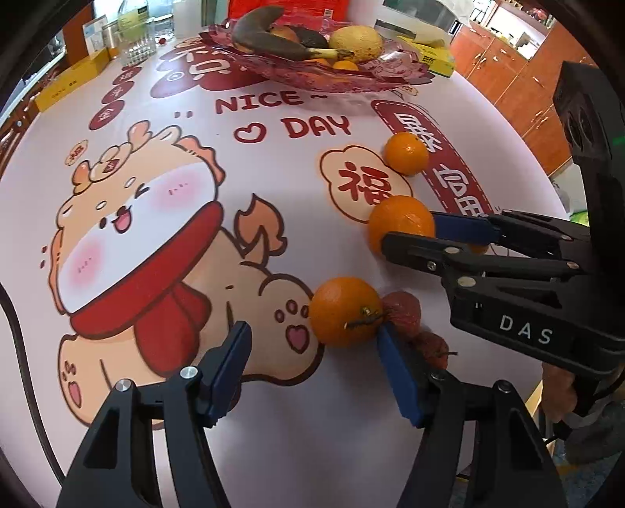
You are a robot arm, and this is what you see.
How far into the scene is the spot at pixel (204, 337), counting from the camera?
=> 12.5 centimeters
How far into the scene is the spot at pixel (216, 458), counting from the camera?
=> 10.0 centimeters
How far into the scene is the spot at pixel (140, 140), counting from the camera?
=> 16.4 centimeters
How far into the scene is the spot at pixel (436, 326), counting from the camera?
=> 15.4 centimeters
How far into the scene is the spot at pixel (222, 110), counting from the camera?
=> 19.1 centimeters
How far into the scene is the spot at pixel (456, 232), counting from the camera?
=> 13.9 centimeters
